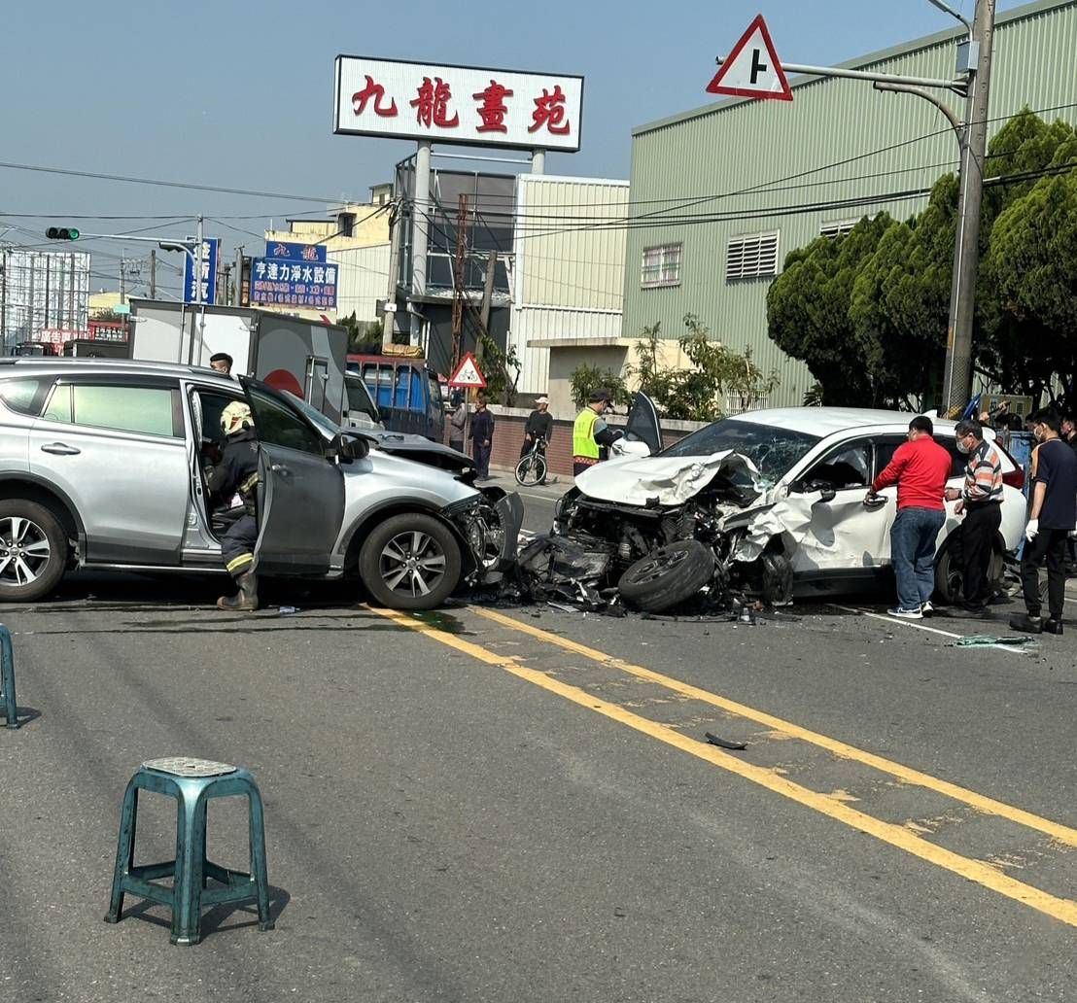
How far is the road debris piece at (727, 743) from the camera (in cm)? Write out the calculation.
Endpoints: (704, 737), (746, 749)
True span ≈ 22.1 cm
Apparent span = √((746 - 704)² + (749 - 737)²) = 44 px
Focal length ≈ 1560 px
Distance from the camera = focal length × true span / apparent span = 1560 × 22.1 / 44 = 783.5 cm
